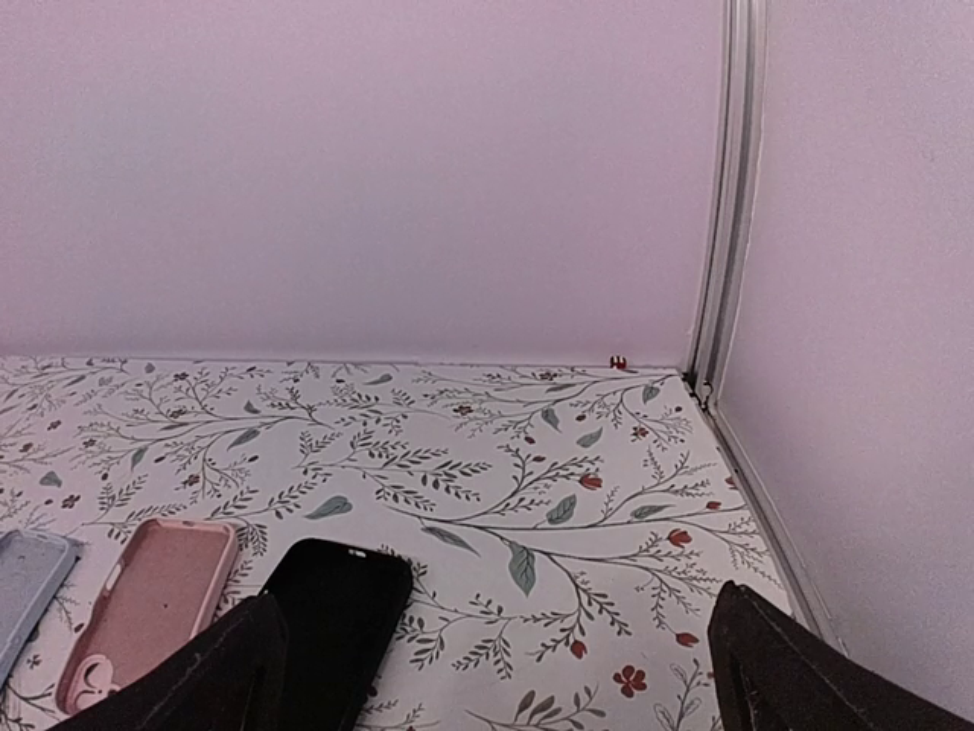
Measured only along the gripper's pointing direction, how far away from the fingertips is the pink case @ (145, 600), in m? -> Something like 0.089 m.
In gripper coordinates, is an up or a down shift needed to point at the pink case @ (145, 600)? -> It's down in the gripper's frame.
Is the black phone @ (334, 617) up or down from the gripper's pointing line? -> You'd move down.
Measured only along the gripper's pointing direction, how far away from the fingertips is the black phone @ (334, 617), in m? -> Something like 0.096 m.
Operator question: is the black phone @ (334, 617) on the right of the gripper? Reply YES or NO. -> NO
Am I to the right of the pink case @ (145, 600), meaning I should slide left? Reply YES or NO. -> YES
